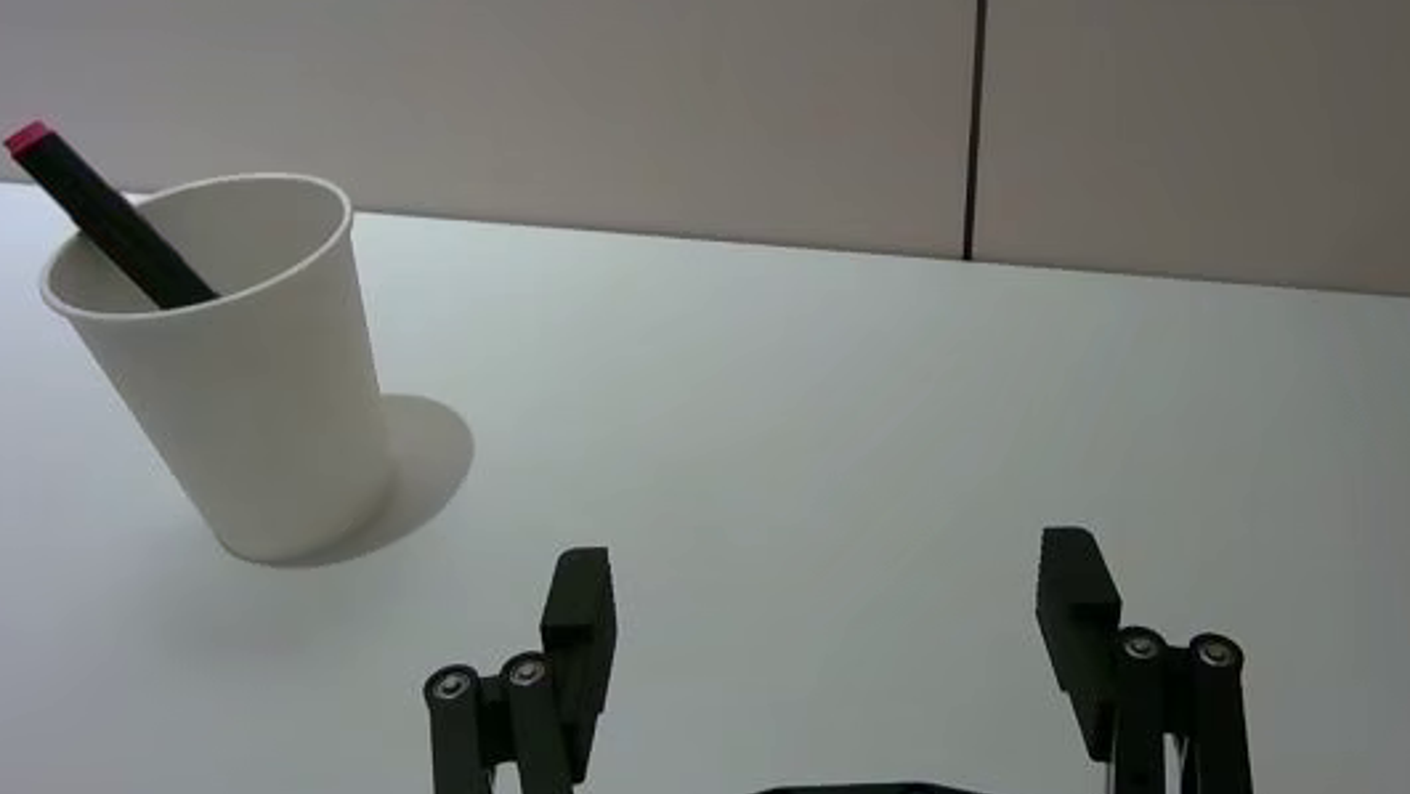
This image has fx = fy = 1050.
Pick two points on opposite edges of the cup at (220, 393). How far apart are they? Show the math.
Actual span ~ 13.0 cm
Opposite edges: (186, 183), (248, 558)
Span in pixels = sqrt((248 - 186)**2 + (558 - 183)**2) = 380 px
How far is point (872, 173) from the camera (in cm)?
50.0
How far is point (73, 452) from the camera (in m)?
0.412
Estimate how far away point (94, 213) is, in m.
0.323
